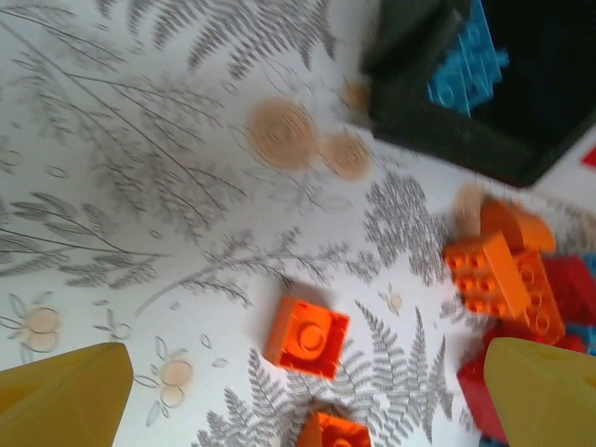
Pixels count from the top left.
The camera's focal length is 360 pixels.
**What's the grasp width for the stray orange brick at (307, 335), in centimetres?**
My estimate is 3.5 centimetres.

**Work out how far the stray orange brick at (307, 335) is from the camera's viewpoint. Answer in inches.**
About 6.9 inches from the camera.

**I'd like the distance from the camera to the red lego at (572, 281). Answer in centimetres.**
Approximately 23.8 centimetres.

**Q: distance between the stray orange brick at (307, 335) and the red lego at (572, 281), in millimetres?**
188 millimetres or so.

